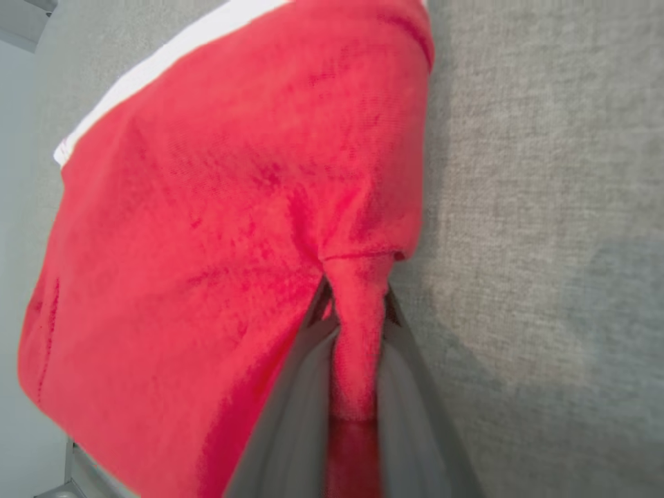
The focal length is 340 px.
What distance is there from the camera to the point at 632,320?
0.227 feet

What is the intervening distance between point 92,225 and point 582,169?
0.154 m

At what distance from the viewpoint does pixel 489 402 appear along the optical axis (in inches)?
3.28

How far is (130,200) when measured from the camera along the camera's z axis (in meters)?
0.118

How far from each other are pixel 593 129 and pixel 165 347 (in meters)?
0.135

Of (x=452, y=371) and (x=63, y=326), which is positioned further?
(x=63, y=326)

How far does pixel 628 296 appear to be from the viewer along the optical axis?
70mm

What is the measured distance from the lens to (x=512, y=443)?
3.16 inches

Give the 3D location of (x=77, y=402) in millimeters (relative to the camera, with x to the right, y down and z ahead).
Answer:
(-92, 55, 122)

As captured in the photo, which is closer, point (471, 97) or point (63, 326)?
point (471, 97)

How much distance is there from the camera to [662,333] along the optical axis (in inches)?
2.61

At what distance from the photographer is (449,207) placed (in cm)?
9.2

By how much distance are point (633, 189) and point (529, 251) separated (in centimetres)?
2.4

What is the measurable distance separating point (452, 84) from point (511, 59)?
0.016 m

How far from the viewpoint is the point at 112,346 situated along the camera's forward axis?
0.118 metres

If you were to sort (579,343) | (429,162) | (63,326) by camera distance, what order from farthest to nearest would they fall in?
(63,326) > (429,162) > (579,343)

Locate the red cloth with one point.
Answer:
(230, 229)

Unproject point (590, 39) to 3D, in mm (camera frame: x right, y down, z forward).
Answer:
(61, -50, 77)
